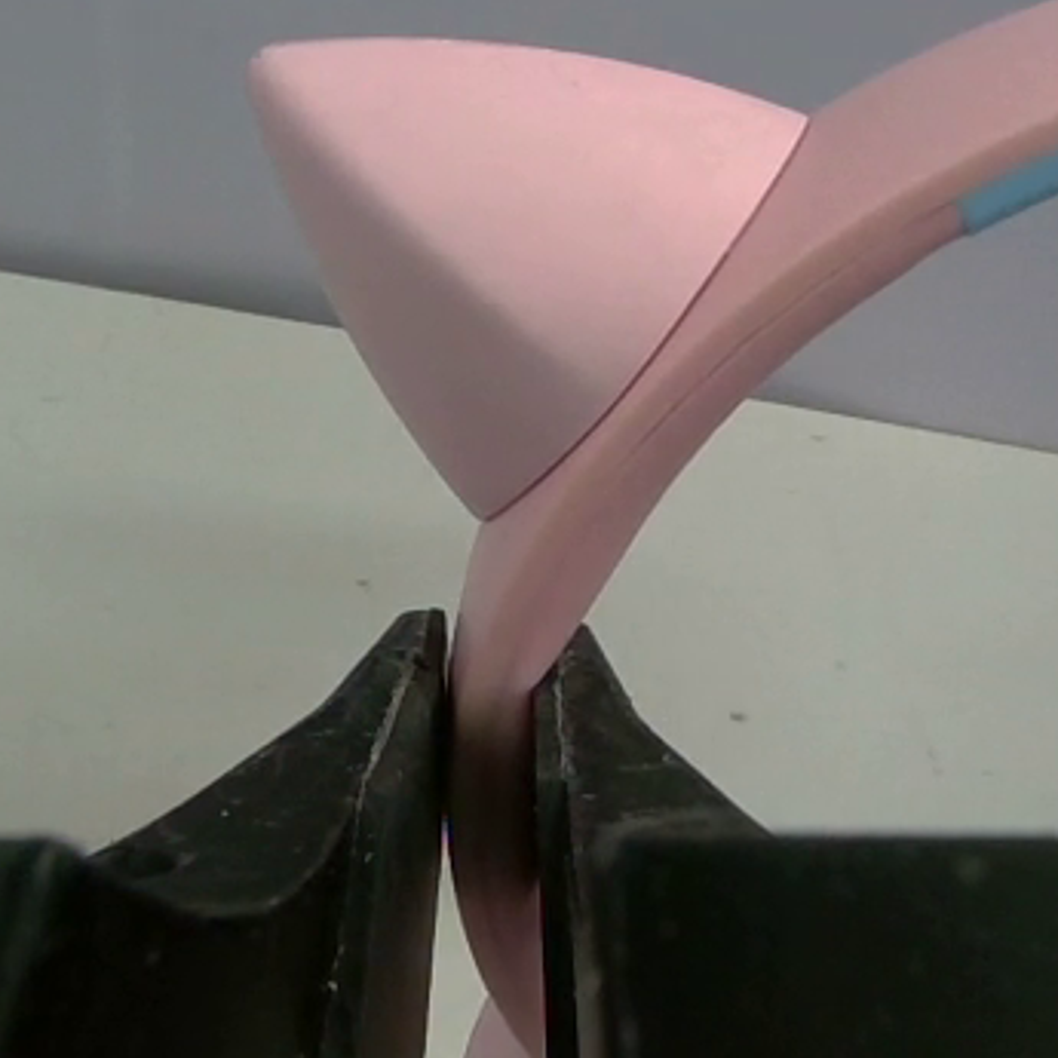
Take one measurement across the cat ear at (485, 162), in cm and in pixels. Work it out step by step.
Actual span ≈ 4.0 cm
Edge pixels: (364, 41), (663, 340)
Span in pixels = √((663 − 364)² + (340 − 41)²) = 423 px
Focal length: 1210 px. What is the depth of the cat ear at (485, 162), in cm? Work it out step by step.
Distance from the camera = focal length × actual span ÷ span in pixels = 1210 × 4.0 ÷ 423 = 11.4 cm
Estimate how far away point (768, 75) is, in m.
0.56
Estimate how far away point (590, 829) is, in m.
0.08
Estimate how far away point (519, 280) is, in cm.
10.5
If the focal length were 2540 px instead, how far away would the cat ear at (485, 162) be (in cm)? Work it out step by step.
Distance from the camera = focal length × actual span ÷ span in pixels = 2540 × 4.0 ÷ 423 = 24.0 cm
